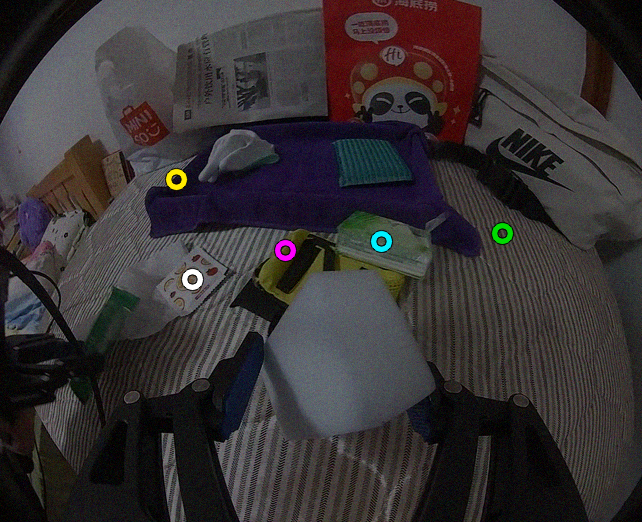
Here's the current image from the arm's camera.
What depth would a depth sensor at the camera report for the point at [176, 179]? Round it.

29 cm

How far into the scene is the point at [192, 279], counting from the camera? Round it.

22 cm

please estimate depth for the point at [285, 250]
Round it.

19 cm

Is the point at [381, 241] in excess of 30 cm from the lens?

No

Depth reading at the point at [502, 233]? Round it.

23 cm

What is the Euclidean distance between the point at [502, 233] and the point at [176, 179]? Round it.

42 cm

